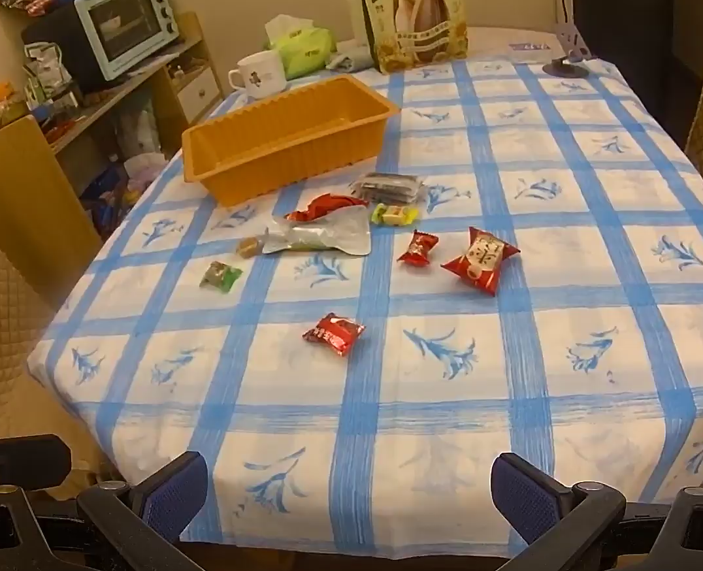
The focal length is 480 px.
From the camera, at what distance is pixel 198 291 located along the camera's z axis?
0.488 meters

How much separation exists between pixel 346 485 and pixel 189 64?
65.96 inches

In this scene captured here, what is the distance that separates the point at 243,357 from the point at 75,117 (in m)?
1.054

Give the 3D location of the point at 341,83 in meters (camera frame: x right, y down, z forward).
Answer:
(-0.015, -0.315, 0.717)

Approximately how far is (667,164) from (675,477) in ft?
1.297

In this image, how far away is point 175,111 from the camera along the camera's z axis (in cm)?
145.5

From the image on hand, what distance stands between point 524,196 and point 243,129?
431 mm

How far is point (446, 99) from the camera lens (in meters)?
0.734

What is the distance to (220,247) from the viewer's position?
540mm

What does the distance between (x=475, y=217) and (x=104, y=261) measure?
0.463 meters

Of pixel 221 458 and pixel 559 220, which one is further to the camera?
pixel 559 220

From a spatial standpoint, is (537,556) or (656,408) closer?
(537,556)

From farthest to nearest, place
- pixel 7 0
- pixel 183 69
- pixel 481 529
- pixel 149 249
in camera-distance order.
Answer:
pixel 183 69 → pixel 7 0 → pixel 149 249 → pixel 481 529

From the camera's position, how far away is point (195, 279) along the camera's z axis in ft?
1.658

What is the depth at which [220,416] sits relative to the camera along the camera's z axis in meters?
0.364

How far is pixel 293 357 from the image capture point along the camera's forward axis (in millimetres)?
396

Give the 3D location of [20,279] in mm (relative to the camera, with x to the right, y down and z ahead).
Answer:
(-820, -37, 1016)

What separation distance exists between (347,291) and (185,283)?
187 mm

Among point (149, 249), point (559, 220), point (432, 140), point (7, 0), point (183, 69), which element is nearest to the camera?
point (559, 220)

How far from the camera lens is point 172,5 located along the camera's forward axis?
1.479 metres

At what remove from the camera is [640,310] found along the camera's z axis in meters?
0.358

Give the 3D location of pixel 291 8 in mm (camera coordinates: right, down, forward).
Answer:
(-198, -951, 1467)

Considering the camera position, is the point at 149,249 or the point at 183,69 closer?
the point at 149,249
